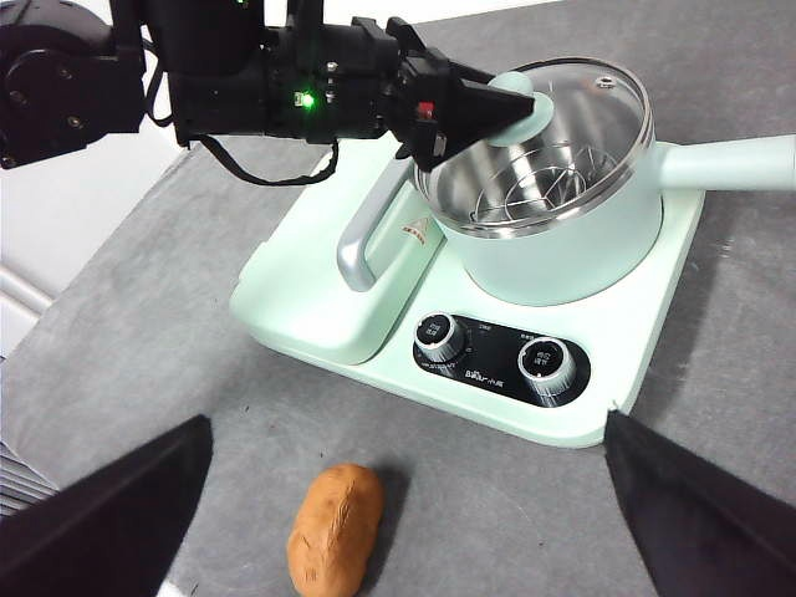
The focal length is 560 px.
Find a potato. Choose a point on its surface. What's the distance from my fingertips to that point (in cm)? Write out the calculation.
Where the fingertips would meet: at (412, 431), depth ≈ 12.3 cm
Potato: at (335, 531), depth ≈ 37.8 cm
Ahead = object depth − fingertip depth = 37.8 − 12.3 = 25.5 cm
Right of the fingertips ≈ -5.0 cm
Down from the fingertips ≈ 12.8 cm
Total distance = √(ahead² + right² + down²) = √(25.5² + (-5.0)² + 12.8²) = 29.0 cm
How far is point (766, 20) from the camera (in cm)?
54.8
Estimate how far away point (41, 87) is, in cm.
26.7
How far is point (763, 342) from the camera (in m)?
0.378
